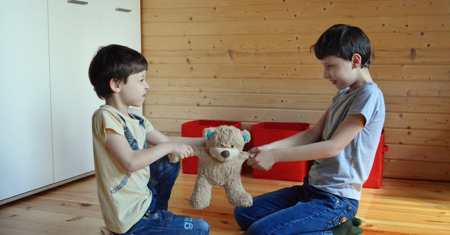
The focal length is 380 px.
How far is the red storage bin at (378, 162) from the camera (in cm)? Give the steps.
Edge pixels: (384, 129), (363, 188)
True span ≈ 35.9 cm
Apparent span = sqrt((384 - 363)^2 + (188 - 129)^2) = 63 px
Depth = focal length * true span / apparent span = 380 * 35.9 / 63 = 216.5 cm
